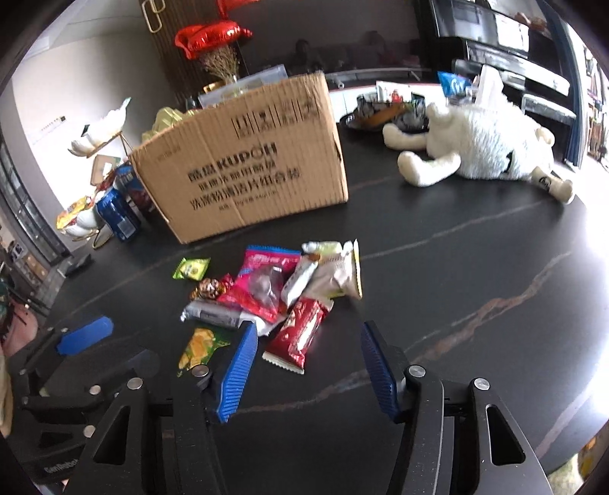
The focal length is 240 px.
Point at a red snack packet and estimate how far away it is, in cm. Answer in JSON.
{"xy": [286, 351], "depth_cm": 15.6}
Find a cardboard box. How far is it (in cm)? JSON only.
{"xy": [263, 155], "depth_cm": 21.4}
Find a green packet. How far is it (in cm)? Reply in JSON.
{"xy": [189, 269], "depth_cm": 24.6}
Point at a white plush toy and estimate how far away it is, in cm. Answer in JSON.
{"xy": [472, 141], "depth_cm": 21.2}
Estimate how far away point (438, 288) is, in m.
0.173
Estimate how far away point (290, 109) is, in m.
0.181
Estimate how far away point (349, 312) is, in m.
0.181
